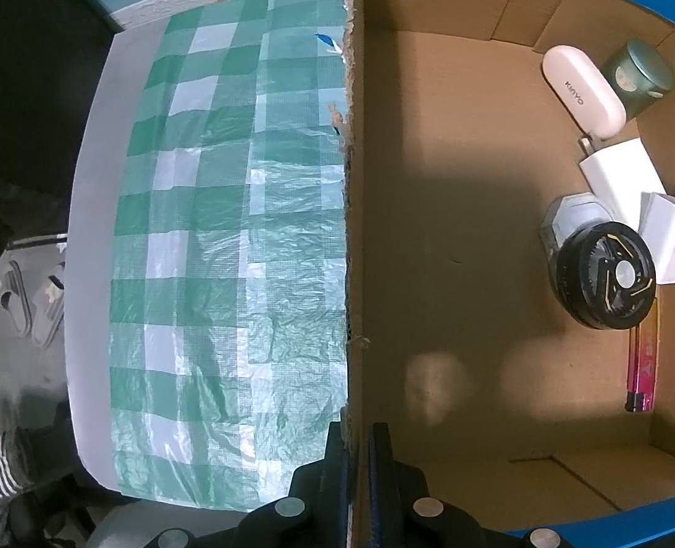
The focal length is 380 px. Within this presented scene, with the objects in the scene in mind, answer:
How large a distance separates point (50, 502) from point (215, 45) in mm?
1155

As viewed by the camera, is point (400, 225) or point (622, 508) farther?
point (400, 225)

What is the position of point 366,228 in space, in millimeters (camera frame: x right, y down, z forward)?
(16, -26, 218)

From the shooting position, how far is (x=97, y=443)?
21.8 cm

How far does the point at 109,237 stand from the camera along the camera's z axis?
234mm

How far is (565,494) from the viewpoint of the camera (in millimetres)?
140

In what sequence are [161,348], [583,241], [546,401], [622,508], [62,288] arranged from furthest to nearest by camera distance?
1. [62,288]
2. [161,348]
3. [546,401]
4. [583,241]
5. [622,508]

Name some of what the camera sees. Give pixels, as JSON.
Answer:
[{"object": "box wall", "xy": [349, 228]}]

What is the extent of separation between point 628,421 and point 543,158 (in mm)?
190

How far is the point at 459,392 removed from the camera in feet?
0.666

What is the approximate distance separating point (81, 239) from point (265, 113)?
16.0cm

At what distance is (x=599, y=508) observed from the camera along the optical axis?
0.119m

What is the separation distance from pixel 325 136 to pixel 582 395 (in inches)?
9.14

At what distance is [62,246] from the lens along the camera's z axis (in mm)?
995

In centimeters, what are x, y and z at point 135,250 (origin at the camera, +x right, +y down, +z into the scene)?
(-13.6, -2.0, 23.1)

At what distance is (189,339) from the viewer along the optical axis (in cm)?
22.1

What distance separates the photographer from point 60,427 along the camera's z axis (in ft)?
2.505
